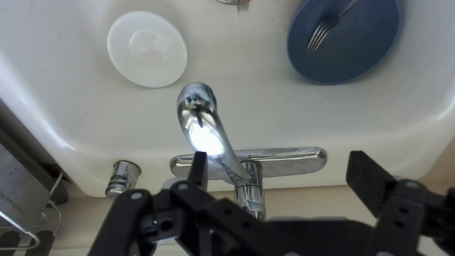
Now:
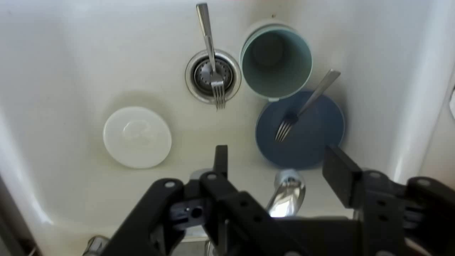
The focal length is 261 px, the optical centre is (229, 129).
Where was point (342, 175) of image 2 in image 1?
on the gripper
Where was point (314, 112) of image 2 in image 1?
[363, 10]
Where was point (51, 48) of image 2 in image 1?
out of view
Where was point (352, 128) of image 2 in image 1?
[412, 30]
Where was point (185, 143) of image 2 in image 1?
[202, 56]
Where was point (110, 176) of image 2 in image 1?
[123, 96]
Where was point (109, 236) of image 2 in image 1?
[134, 160]
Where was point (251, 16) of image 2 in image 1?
out of view
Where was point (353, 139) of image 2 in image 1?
[410, 44]
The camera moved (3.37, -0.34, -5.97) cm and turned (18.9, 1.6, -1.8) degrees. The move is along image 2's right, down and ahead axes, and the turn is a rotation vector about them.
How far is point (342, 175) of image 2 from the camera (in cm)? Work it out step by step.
Match in image 1: it moves with the camera, so can't triangulate
Depth ≈ 13.9 cm
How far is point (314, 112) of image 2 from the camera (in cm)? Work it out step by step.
Match in image 1: (363, 10)
Lens distortion: small
With the camera's turn undone = (363, 10) rotated by (-18.9, -1.6, 1.8) degrees = (345, 108)
Parallax in x = 345 - 314 = 31 px
Pixels from centre = 345 - 229 = 116 px
Depth = (focal length · move right - pixels from centre · move ahead) / parallax = (261 · 3.37 - 116 · (-5.97)) / 31 = (879.57 - (-692.52)) / 31 = 1572.09 / 31 = 50.7 cm
